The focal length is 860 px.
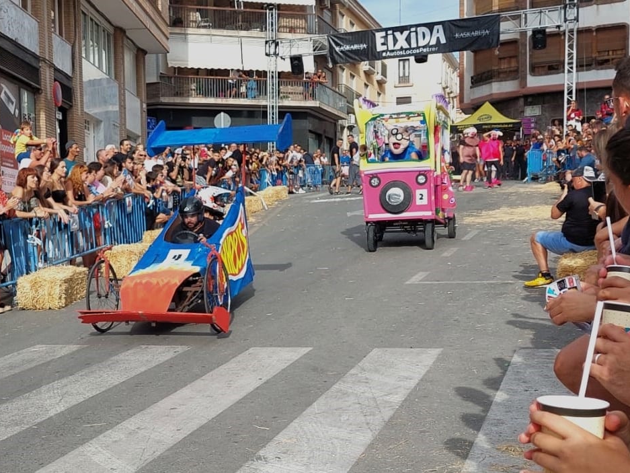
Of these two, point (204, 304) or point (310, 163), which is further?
point (310, 163)

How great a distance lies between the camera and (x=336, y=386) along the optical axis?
20.4 feet

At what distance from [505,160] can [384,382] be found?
3231 centimetres

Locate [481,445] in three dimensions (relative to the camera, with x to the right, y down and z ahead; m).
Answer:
(0.92, 1.15, 4.78)

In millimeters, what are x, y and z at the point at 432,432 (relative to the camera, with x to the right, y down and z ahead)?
(692, 1153, 5081)

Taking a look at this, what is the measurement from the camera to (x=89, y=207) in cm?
1348

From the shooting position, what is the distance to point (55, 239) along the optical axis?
40.5ft

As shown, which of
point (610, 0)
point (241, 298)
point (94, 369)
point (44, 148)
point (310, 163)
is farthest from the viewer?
point (610, 0)

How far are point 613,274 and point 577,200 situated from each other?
257 inches

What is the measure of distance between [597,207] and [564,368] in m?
5.65

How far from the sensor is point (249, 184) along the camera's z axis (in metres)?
28.5

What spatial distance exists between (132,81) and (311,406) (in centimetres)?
3039

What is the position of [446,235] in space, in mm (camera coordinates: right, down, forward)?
(2444, -25, 16104)

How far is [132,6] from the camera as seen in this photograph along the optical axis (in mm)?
28462

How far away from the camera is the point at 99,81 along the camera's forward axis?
2867cm

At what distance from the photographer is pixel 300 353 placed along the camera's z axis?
745cm

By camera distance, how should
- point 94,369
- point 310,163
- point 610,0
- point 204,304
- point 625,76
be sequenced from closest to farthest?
point 625,76 < point 94,369 < point 204,304 < point 310,163 < point 610,0

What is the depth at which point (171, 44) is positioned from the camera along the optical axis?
138 ft

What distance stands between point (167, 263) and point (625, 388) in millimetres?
6778

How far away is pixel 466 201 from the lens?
21927 mm

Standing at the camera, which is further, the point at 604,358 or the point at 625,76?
the point at 625,76

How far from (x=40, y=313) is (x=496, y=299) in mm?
5489

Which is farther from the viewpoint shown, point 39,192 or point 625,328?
point 39,192
